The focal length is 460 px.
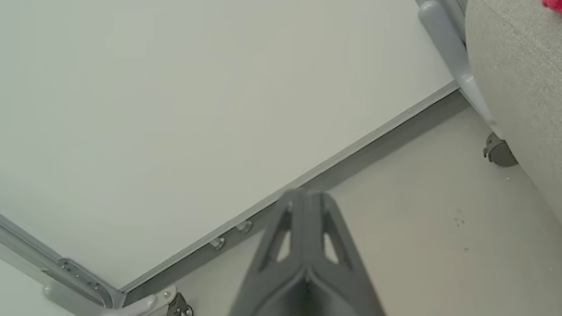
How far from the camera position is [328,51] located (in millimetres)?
839

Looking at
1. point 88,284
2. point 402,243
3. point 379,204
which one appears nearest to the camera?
point 402,243

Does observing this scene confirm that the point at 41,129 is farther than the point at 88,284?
No

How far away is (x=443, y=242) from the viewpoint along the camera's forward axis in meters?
0.723

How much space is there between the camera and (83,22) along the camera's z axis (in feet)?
2.691

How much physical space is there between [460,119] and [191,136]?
546 millimetres

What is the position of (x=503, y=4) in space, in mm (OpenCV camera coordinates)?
(211, -146, 434)

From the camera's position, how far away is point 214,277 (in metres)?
1.084

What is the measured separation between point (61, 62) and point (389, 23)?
1.972 ft

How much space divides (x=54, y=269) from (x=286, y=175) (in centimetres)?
61.6

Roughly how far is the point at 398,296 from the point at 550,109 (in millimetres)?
450

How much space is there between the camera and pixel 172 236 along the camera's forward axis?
3.544 ft

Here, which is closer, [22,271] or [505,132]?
[505,132]

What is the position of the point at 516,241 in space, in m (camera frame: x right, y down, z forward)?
(0.345, 0.121, 0.639)

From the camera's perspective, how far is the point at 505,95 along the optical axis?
42.7 cm

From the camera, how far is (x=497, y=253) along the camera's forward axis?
2.117 feet

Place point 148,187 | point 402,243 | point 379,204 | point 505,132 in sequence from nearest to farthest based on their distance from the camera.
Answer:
point 505,132, point 402,243, point 379,204, point 148,187

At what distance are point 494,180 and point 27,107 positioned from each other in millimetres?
881

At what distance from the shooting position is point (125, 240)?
1.088m

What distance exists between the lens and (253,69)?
2.821ft

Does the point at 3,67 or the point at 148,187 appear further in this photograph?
the point at 148,187

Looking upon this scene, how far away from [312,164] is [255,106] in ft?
0.586

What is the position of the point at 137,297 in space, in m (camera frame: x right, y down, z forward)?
(-0.385, 0.374, 1.192)
